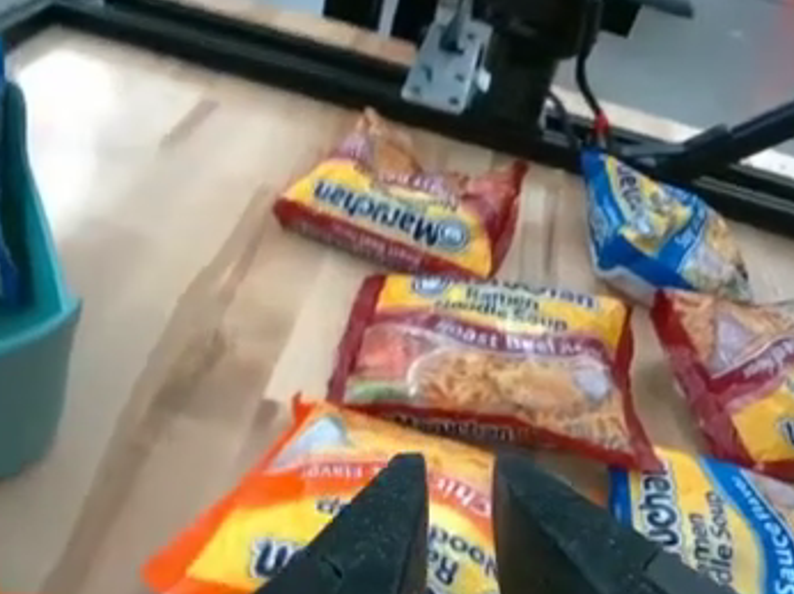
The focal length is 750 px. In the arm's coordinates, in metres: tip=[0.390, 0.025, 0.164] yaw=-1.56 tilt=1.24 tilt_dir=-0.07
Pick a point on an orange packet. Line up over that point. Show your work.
Orange packet: pixel (338, 443)
Where the gripper would land: below the image
Error right in the image ≈ -0.004 m
Error up in the image ≈ 0.129 m
Image right, in the arm's axes = (cos(yaw), sin(yaw)) = (cos(-1.56), sin(-1.56)) = (0.011, -1.000)
Image up, in the arm's axes = (-sin(yaw), cos(yaw)) = (1.000, 0.011)
Move = error right × image right + error up × image up = -0.004 × (0.011, -1.000) + 0.129 × (1.000, 0.011) = (0.129, 0.005) m
New position = tip + move = (0.390, 0.025) + (0.129, 0.005) = (0.519, 0.030) m
Distance to move = √(0.129² + 0.005²) = 0.129 m
Lined up before the move (within 0.02 m)? 0.129 ≥ 0.02, so no
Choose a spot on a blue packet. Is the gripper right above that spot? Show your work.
Blue packet: pixel (666, 246)
Where the gripper would land: below the image
Error right in the image ≈ 0.193 m
Error up in the image ≈ 0.334 m
Image right, in the arm's axes = (cos(yaw), sin(yaw)) = (cos(-1.56), sin(-1.56)) = (0.011, -1.000)
Image up, in the arm's axes = (-sin(yaw), cos(yaw)) = (1.000, 0.011)
Move = error right × image right + error up × image up = 0.193 × (0.011, -1.000) + 0.334 × (1.000, 0.011) = (0.336, -0.189) m
New position = tip + move = (0.390, 0.025) + (0.336, -0.189) = (0.726, -0.164) m
Distance to move = √(0.336² + (-0.189)²) = 0.386 m
Lined up (within 0.02 m)? 0.386 ≥ 0.02, so no
